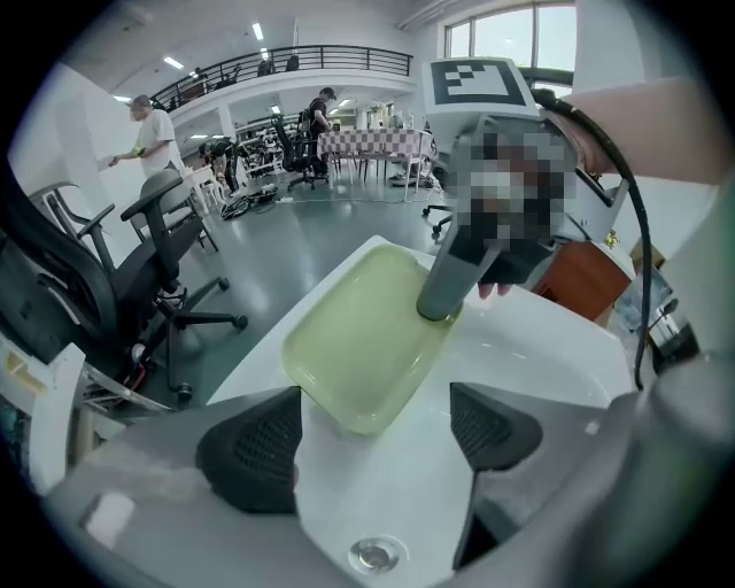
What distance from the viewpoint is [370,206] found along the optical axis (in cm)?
160.7

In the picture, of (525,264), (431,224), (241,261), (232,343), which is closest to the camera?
(525,264)

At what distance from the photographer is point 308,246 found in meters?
1.116

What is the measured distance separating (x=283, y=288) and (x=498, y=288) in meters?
0.908

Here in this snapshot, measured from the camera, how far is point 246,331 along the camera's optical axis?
65.3cm

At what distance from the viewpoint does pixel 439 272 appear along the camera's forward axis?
0.100m

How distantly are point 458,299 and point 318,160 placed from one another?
2.696m

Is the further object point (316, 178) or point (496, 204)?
point (316, 178)

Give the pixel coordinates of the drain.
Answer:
(373, 555)

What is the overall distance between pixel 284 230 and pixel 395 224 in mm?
930

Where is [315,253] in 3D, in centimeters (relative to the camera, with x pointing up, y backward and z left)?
(28.9, -105.4, 36.8)

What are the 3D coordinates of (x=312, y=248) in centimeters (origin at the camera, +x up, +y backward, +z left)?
(33.2, -109.3, 39.8)

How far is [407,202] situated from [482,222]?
191.7 cm

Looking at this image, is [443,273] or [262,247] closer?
[443,273]

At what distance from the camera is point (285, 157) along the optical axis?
1833mm

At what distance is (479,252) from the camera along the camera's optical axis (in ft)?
0.280

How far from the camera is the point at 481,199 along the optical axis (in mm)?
79

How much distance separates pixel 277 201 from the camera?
1894 mm
